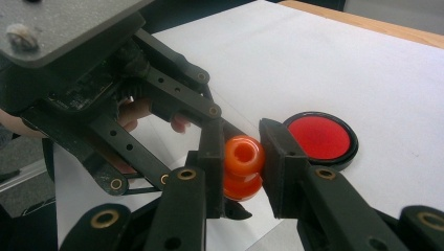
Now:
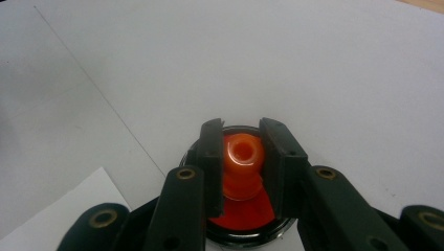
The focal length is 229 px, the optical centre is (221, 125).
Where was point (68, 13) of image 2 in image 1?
[183, 46]
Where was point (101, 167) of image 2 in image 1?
hidden
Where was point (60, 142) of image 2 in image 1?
hidden
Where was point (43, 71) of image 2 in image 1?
hidden
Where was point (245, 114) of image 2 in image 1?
[314, 110]
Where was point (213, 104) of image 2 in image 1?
[292, 103]
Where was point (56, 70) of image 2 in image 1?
hidden
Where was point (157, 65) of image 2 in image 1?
[251, 80]
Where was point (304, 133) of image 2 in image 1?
[355, 122]
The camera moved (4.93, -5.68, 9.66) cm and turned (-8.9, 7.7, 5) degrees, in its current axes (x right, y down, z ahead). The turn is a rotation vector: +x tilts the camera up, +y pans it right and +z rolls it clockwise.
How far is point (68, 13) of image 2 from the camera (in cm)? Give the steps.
Same point in image 1: (183, 46)
Lens distortion: small
Corrected for the turn = (183, 46) rotated by (8.9, -7.7, -5) degrees = (137, 5)
Parallax in x = 137 − 68 = 69 px
Pixels from centre = 137 − 221 = -84 px
Depth = (focal length × move right − pixels from centre × move ahead) ÷ parallax = (229 × 4.93 − (-84) × 9.66) ÷ 69 = (1128.97 − (-811.44)) ÷ 69 = 1940.41 ÷ 69 = 28.1 cm
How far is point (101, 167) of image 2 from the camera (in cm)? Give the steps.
Same point in image 1: hidden, so can't triangulate
Depth by eye ≈ 14.6 cm
